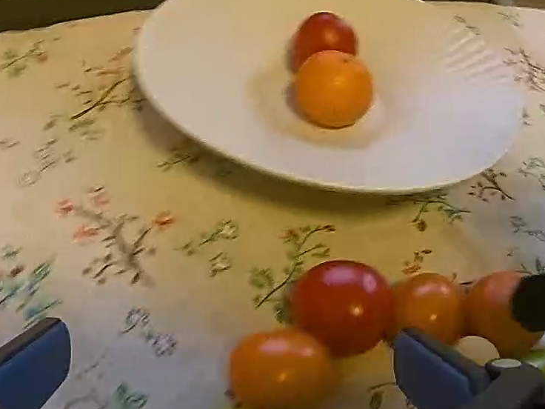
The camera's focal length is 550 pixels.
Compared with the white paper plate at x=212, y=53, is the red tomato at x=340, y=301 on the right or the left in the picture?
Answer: right
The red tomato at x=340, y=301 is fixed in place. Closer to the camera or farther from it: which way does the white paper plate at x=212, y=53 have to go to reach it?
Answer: closer
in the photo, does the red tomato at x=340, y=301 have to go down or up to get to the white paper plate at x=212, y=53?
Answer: up
